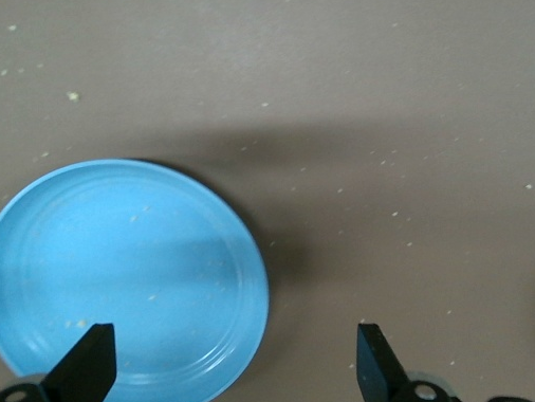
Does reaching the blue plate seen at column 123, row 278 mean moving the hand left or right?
left

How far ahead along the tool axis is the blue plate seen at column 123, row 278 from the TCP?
13.5 cm

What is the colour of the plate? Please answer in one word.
Blue

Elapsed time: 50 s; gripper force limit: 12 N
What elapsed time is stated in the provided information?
50 s

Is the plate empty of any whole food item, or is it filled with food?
Empty apart from small crumbs

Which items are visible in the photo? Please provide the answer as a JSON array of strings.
["plate", "gripper fingers", "crumbs", "flat surface"]

